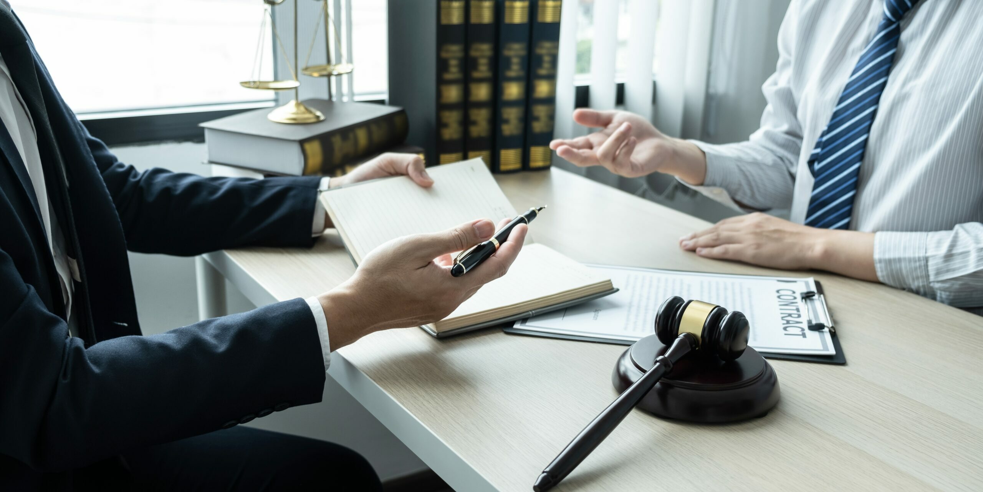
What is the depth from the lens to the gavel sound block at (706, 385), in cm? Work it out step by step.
Edge pixels: (612, 372), (780, 392)
Real size parallel to the image plane: about 15.6 cm
Apparent size = sqrt((780 - 612)^2 + (392 - 372)^2) = 169 px
Focal length: about 750 px
Depth = focal length * real size / apparent size = 750 * 15.6 / 169 = 69.2 cm
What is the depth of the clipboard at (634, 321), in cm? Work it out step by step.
Edge pixels: (503, 327), (845, 357)
Real size parallel to the image plane: about 39.8 cm
Apparent size = sqrt((845 - 503)^2 + (357 - 327)^2) = 343 px
Depth = focal length * real size / apparent size = 750 * 39.8 / 343 = 87.0 cm
